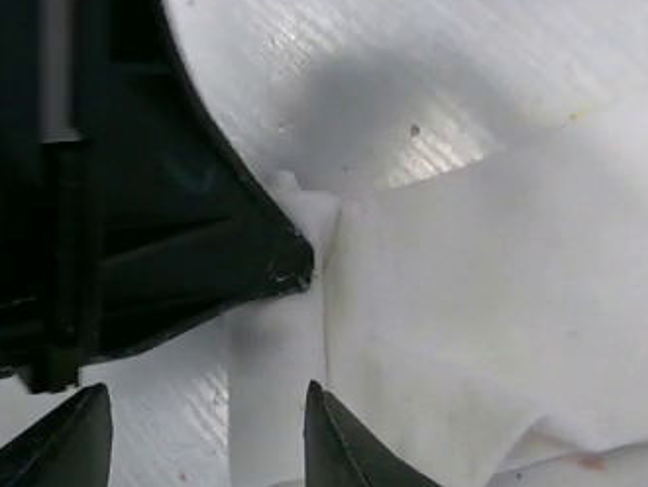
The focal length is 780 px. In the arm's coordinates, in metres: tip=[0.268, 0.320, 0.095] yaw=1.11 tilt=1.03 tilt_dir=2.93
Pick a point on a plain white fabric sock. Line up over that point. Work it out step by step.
Plain white fabric sock: pixel (623, 281)
Spot straight below the gripper: (326, 402)
Gap right in the picture ≈ 0.080 m
Gap up in the picture ≈ 0.031 m
Picture right, in the arm's axes = (cos(yaw), sin(yaw)) = (cos(1.11), sin(1.11)) = (0.445, 0.896)
Picture up, in the arm's axes = (-sin(yaw), cos(yaw)) = (-0.896, 0.445)
Move = gap right × picture right + gap up × picture up = 0.080 × (0.445, 0.896) + 0.031 × (-0.896, 0.445) = (0.008, 0.085) m
Goal = tip + move = (0.268, 0.320) + (0.008, 0.085) = (0.276, 0.405) m
Length of the move = √(0.008² + 0.085²) = 0.085 m
Already lined up (within 0.02 m)? 0.085 ≥ 0.02, so no
